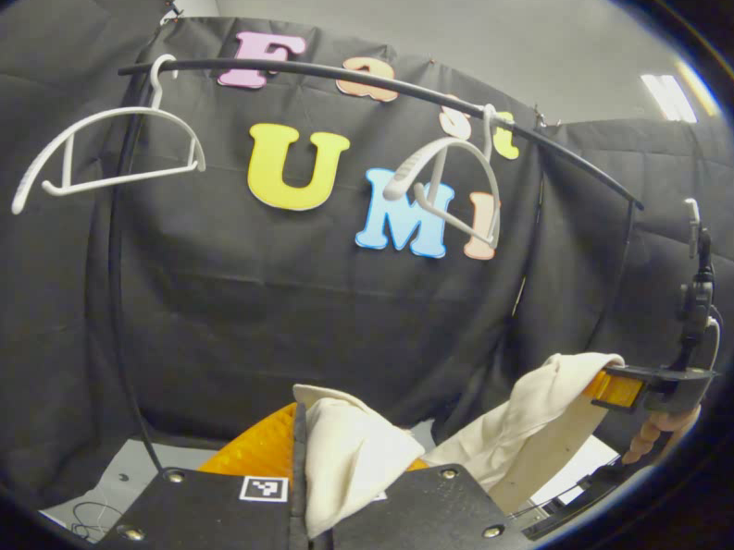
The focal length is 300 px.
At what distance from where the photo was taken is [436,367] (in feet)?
4.084

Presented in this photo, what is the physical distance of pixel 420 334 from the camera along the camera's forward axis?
1166mm

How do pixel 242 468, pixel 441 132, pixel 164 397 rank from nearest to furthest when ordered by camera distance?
pixel 242 468, pixel 164 397, pixel 441 132

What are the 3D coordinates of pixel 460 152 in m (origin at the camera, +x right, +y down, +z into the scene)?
(0.422, -0.571, 1.118)

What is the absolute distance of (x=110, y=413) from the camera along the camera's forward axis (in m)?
0.719

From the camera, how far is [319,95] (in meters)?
0.905

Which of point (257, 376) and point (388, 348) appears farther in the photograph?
point (388, 348)

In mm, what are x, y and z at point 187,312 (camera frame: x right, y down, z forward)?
(-590, 156, 845)

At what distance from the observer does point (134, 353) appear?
786 mm

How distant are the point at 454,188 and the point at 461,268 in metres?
0.372

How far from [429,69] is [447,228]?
854 millimetres

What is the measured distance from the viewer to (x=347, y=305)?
1.035 m

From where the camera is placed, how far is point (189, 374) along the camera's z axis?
87.1cm

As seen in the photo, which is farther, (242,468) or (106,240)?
(106,240)

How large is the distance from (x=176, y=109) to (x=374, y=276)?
1.011m

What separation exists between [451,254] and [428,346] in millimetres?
434

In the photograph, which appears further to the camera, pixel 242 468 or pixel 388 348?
pixel 388 348

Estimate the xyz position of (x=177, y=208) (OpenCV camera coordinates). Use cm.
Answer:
(-60.7, -24.3, 78.8)

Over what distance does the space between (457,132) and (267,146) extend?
2.692 feet

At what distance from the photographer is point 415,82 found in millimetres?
1024

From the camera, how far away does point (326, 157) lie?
0.953m

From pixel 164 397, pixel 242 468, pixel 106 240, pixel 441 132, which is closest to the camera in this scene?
pixel 242 468

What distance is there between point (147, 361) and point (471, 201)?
1.476m
